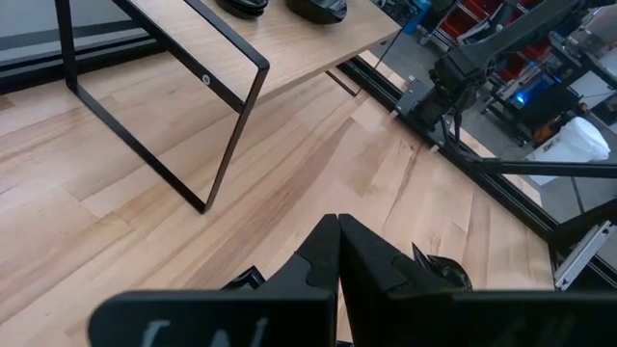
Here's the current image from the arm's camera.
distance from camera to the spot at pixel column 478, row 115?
136.2 in or so.
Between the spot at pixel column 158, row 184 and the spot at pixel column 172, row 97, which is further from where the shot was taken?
I'd go with the spot at pixel column 172, row 97.
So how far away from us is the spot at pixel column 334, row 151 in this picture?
The camera is 18.8 in from the spot at pixel column 334, row 151.
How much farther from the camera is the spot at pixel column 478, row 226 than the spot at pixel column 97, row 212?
Just about 10.9 in.
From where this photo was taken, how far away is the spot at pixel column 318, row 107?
20.7 in from the camera.
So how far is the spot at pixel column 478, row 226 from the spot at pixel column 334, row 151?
Roughly 11.7 in.
